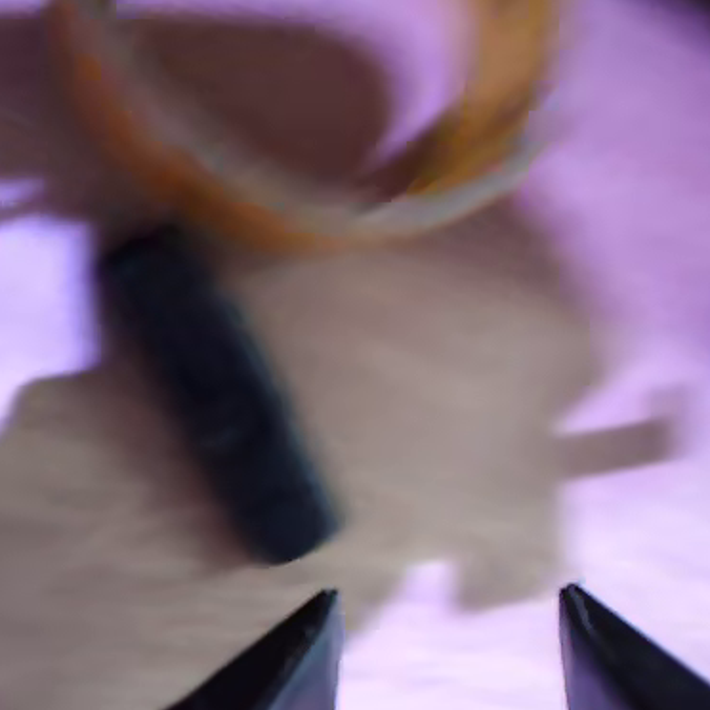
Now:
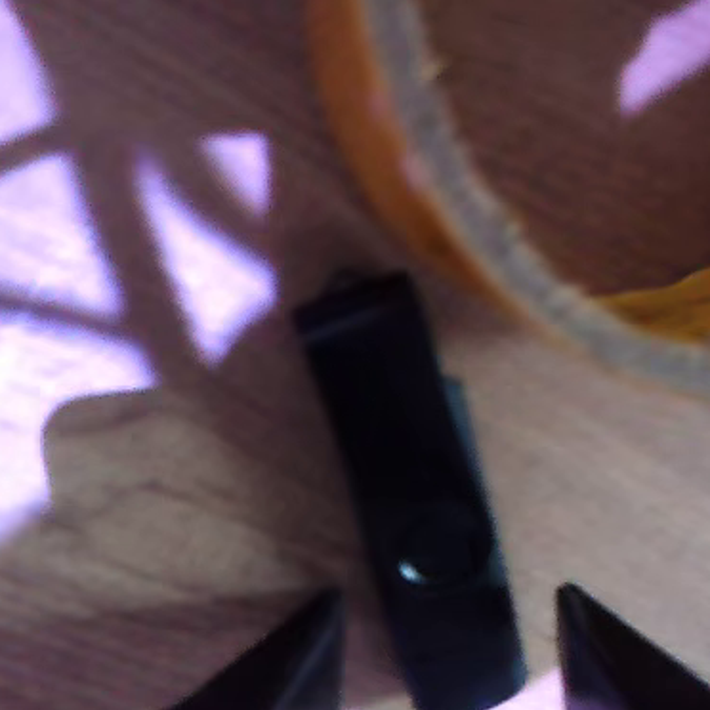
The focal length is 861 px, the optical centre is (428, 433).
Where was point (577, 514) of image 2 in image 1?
[354, 395]
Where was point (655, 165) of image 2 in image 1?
[348, 127]
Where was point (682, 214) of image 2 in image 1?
[376, 160]
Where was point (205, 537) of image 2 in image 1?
[61, 456]
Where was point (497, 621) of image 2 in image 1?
[304, 472]
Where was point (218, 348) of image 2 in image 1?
[44, 302]
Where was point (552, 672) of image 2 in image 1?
[365, 525]
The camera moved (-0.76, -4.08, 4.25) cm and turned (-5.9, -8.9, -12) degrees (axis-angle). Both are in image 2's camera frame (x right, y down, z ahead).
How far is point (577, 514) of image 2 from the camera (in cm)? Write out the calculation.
Match in image 1: (354, 395)
Lens distortion: small
Without the rotation = (354, 395) rotated by (5.9, 8.9, 12) degrees = (506, 305)
Disparity in y = 305 - 514 = -209 px
Pixels from centre = 305 - 433 = -128 px
Depth = (focal length * move down - pixels from centre * move ahead) / disparity = (861 * (-4.08) - (-128) * 4.25) / (-209) = (-3512.88 - (-544)) / (-209) = -2968.88 / (-209) = 14.2 cm
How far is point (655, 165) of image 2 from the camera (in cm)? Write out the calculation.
Match in image 1: (348, 127)
Lens distortion: small
Without the rotation = (348, 127) rotated by (5.9, 8.9, 12) degrees = (559, 26)
Disparity in y = 26 - 165 = -139 px
Pixels from centre = 26 - 433 = -407 px
Depth = (focal length * move down - pixels from centre * move ahead) / disparity = (861 * (-4.08) - (-407) * 4.25) / (-139) = (-3512.88 - (-1729.75)) / (-139) = -1783.13 / (-139) = 12.8 cm
